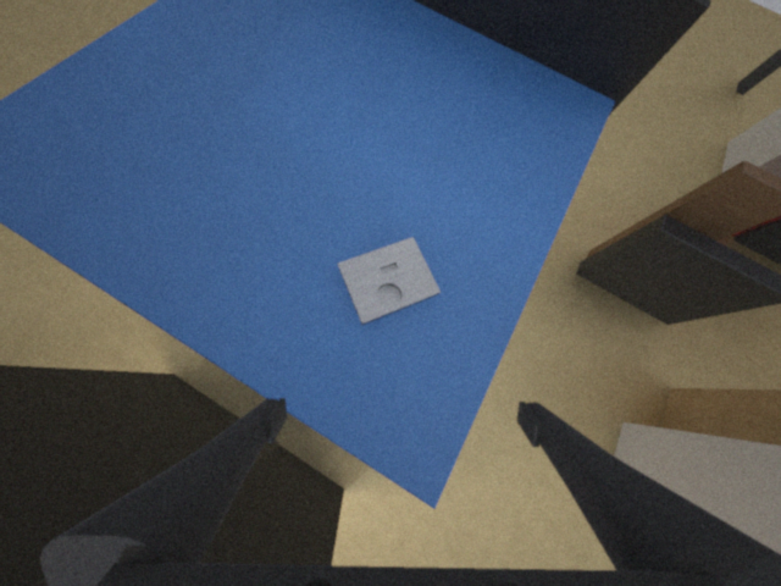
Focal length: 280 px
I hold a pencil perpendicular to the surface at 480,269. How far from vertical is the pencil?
Approximately 0 deg.
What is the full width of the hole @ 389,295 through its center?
Approximately 34 millimetres.
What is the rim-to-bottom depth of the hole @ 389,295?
Approximately 11 millimetres.
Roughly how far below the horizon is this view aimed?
Approximately 71 deg.
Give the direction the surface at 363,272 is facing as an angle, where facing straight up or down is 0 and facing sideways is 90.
Approximately 0 deg.
